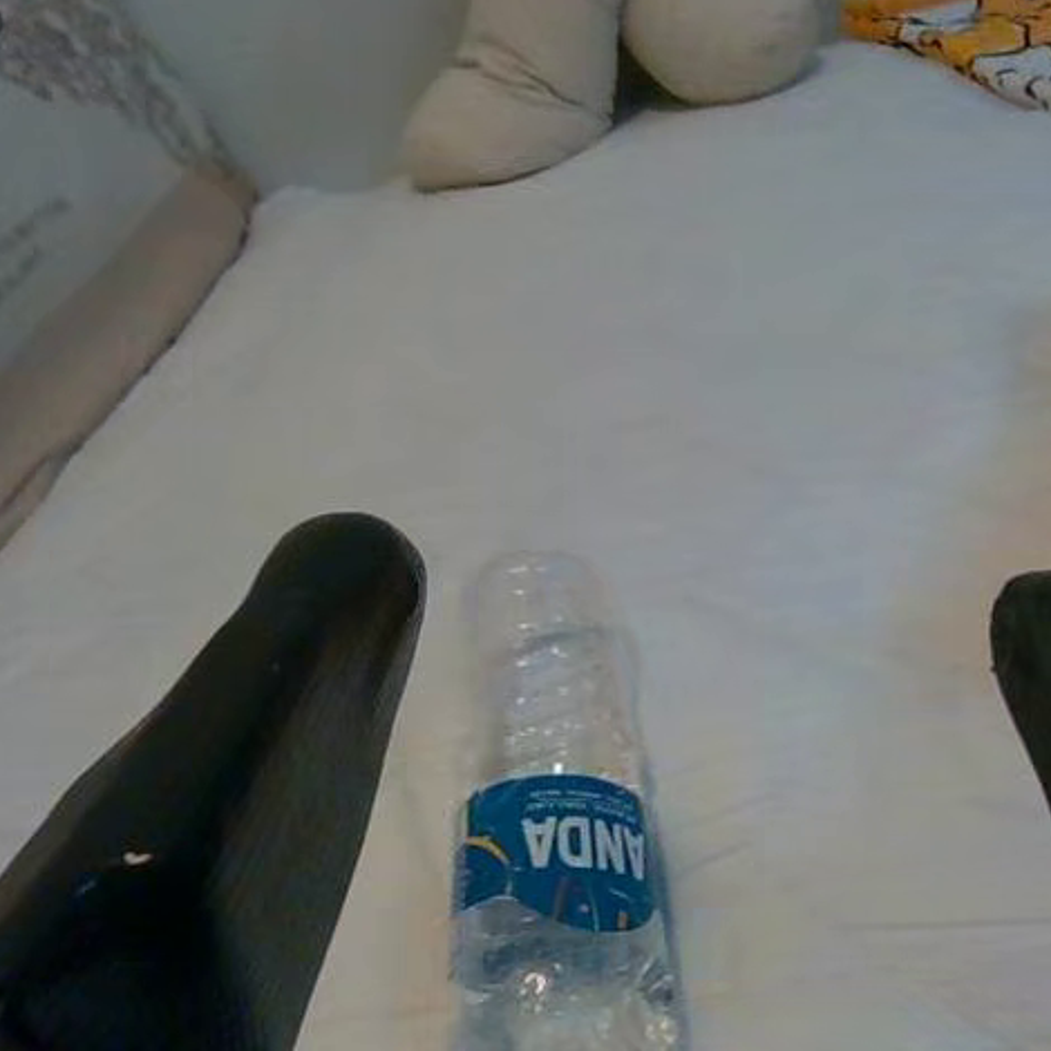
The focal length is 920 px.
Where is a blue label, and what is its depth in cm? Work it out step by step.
Location: (555, 844)
Edge pixels: (459, 847), (647, 856)
Apparent size = sqrt((647 - 459)**2 + (856 - 847)**2) = 188 px
Physical size ~ 5.6 cm
Depth = focal length * physical size / apparent size = 920 * 5.6 / 188 = 27.4 cm
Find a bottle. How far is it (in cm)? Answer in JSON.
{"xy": [564, 967], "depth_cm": 25.4}
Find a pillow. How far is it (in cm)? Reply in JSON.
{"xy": [77, 202], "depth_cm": 81.5}
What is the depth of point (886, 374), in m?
0.495
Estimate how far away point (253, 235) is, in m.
1.057
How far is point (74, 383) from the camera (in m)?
0.736
